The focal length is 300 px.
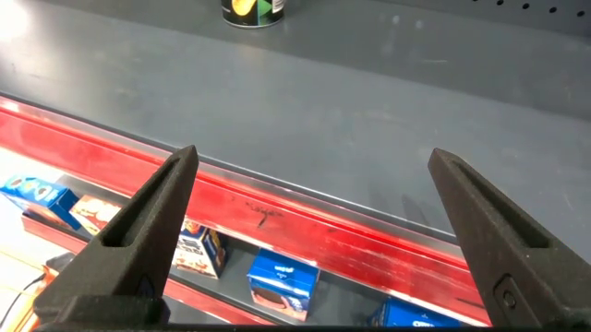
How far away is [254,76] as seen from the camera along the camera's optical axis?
0.794 feet

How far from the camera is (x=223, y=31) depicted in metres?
0.284

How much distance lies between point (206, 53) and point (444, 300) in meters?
0.251

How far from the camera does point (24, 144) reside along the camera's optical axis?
0.230 m

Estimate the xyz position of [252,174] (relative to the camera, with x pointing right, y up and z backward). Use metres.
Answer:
(-0.025, -0.005, -0.183)

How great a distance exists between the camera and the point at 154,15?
298mm

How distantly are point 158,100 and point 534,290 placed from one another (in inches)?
9.00

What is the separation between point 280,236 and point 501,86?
21.4 centimetres

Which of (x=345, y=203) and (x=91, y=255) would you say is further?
(x=345, y=203)

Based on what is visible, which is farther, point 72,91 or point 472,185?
point 72,91

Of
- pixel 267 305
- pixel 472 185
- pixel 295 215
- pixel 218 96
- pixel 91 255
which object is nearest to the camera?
pixel 91 255

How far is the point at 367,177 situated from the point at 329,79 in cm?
9.7

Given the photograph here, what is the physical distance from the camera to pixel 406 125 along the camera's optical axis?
210 mm

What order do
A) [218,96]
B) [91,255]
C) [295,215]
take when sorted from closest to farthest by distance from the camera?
[91,255] → [295,215] → [218,96]

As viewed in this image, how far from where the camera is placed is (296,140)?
200 mm

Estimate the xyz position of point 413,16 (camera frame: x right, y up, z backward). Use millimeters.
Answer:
(129, 162, -325)

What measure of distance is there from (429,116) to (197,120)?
165 mm

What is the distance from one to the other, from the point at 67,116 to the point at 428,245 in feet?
0.769

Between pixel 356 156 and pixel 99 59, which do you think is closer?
pixel 356 156

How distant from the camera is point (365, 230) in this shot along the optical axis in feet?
0.548

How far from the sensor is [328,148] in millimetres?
196

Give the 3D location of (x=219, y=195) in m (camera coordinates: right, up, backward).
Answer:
(-0.046, -0.018, -0.186)

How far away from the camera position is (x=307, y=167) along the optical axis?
187mm
